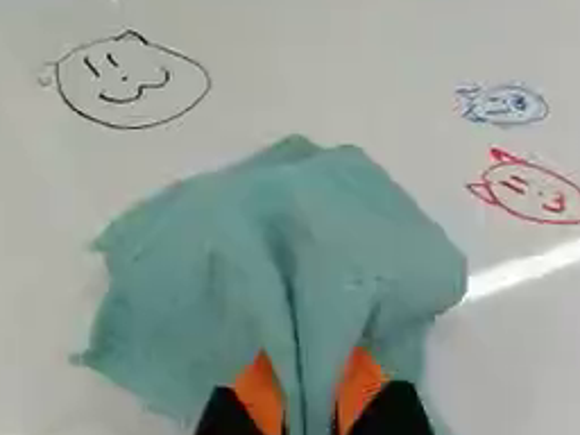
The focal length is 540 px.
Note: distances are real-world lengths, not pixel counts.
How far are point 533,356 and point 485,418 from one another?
39 millimetres

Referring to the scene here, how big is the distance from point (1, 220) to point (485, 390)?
281 millimetres

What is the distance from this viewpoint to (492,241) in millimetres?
287

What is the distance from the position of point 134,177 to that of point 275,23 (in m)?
0.172

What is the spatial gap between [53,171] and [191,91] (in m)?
0.105

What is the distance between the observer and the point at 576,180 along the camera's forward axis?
308 mm

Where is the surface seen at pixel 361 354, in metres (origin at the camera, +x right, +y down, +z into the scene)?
(0.021, 0.040, 0.152)

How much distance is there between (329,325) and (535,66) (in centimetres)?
30.2

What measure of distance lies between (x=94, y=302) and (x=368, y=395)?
0.607 feet

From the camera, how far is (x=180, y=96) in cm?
38.3

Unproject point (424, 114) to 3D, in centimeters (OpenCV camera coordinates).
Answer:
(8.7, -6.5, 35.3)

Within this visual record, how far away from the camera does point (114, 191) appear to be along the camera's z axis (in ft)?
1.086

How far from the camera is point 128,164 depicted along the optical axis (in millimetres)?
345

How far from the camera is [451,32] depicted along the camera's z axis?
15.91 inches

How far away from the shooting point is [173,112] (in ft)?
1.223

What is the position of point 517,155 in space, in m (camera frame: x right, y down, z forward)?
(0.136, -0.037, 0.324)

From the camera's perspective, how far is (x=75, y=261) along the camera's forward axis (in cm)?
30.0

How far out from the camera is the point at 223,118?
36.5 cm
